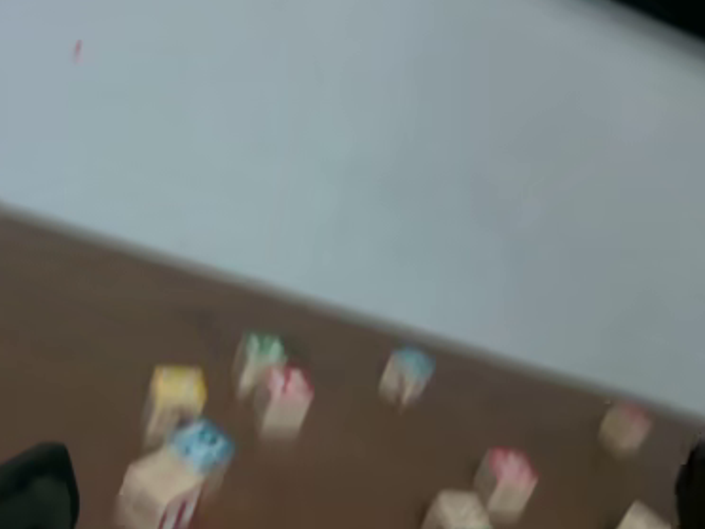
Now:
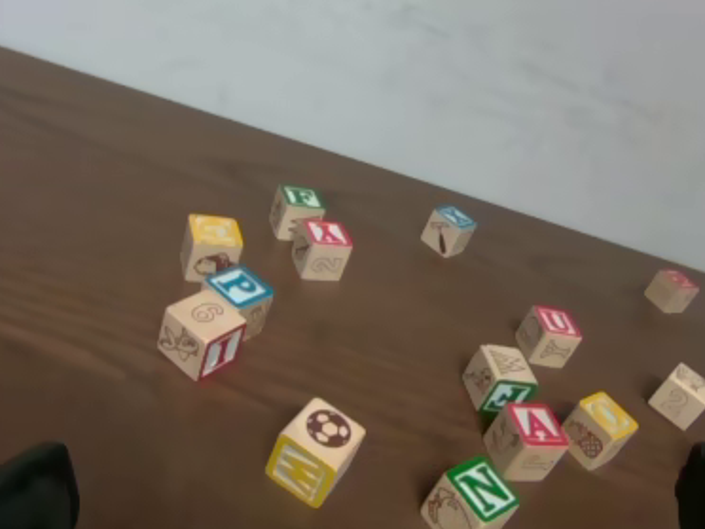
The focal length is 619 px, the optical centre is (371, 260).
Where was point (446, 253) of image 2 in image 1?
[405, 396]
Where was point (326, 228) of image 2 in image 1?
[288, 375]
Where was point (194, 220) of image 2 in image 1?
[159, 373]
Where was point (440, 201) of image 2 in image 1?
[400, 343]
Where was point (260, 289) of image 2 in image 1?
[221, 441]
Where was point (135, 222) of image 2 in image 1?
[100, 376]
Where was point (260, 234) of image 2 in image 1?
[223, 381]
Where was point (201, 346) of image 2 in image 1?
[160, 507]
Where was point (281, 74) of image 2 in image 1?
[247, 225]
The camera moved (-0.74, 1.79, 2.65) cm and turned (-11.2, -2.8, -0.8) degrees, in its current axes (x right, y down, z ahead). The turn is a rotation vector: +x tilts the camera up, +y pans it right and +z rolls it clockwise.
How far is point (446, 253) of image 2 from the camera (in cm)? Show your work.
In image 1: (405, 396)
Lens distortion: small
Corrected for the turn = (405, 396) rotated by (11.2, 2.8, 0.8) degrees = (433, 274)
Disparity in y = 274 - 253 = 21 px
Pixels from centre = 274 - 260 = 14 px
Depth = (focal length * move down - pixels from centre * move ahead) / disparity = (619 * 1.79 - 14 * 2.65) / 21 = (1108.01 - 37.1) / 21 = 1070.91 / 21 = 51.0 cm
